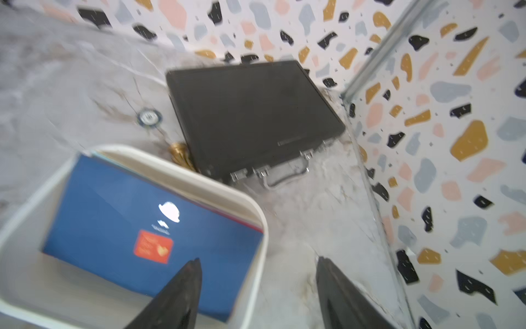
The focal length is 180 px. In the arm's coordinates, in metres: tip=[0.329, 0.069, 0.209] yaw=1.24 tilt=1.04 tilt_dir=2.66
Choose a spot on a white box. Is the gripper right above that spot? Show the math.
White box: pixel (258, 220)
Where the gripper would land: (229, 278)
Offset right in the image ~ 0.030 m
Offset up in the image ~ 0.062 m
Image right, in the arm's axes = (cos(yaw), sin(yaw)) = (cos(1.24), sin(1.24)) = (0.325, 0.946)
Image up, in the arm's axes = (-sin(yaw), cos(yaw)) = (-0.946, 0.325)
Move = offset right * image right + offset up * image up = 0.030 * (0.325, 0.946) + 0.062 * (-0.946, 0.325) = (-0.049, 0.049) m
Goal = tip + move = (0.329, 0.069) + (-0.049, 0.049) = (0.280, 0.118) m
Length of the move = sqrt((-0.049)**2 + 0.049**2) = 0.069 m
Lined up (within 0.02 m)? 0.069 >= 0.02, so no
